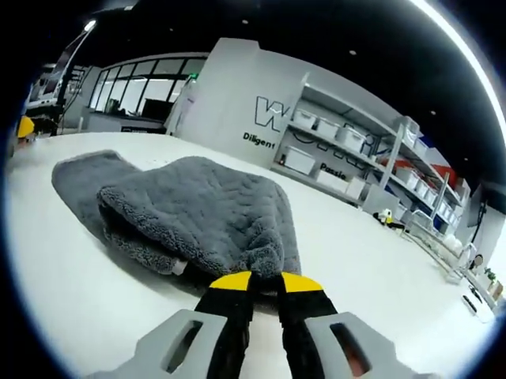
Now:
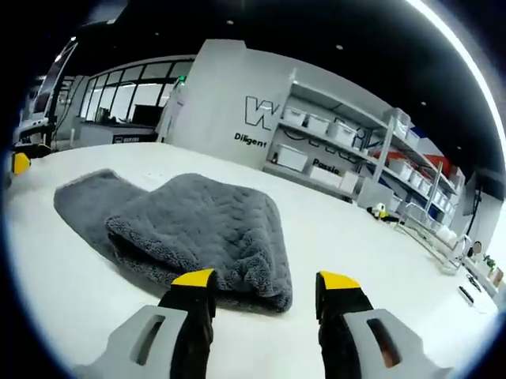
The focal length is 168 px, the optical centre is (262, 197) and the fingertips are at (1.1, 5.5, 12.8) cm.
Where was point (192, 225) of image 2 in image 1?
[195, 206]
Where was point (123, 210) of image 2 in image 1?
[119, 181]
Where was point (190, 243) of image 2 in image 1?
[190, 225]
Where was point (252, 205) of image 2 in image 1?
[262, 192]
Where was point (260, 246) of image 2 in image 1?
[272, 237]
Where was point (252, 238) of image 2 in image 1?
[263, 227]
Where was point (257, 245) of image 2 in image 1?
[268, 236]
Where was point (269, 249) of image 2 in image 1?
[280, 240]
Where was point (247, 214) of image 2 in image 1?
[257, 200]
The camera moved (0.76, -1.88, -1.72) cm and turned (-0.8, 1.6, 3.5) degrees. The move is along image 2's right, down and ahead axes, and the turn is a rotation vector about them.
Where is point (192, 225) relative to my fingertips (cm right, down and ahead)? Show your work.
Same point in image 1: (195, 206)
Lens distortion: too large to triangulate
Estimated depth ≈ 17.0 cm
Right of the camera ≈ -7.6 cm
Down from the camera ≈ 3.1 cm
Offset = (right, down, depth) − fingertips = (-7.6, 3.1, 17.0) − (1.1, 5.5, 12.8) = (-8.7, -2.4, 4.2) cm
Between the fingers? no
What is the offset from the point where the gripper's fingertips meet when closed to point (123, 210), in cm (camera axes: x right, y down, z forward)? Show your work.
Same point in image 1: (119, 181)
Lens distortion: too large to triangulate
Estimated depth ≈ 12.3 cm
Right of the camera ≈ -13.7 cm
Down from the camera ≈ 1.3 cm
Offset = (right, down, depth) − fingertips = (-13.7, 1.3, 12.3) − (1.1, 5.5, 12.8) = (-14.8, -4.2, -0.5) cm
Between the fingers? no
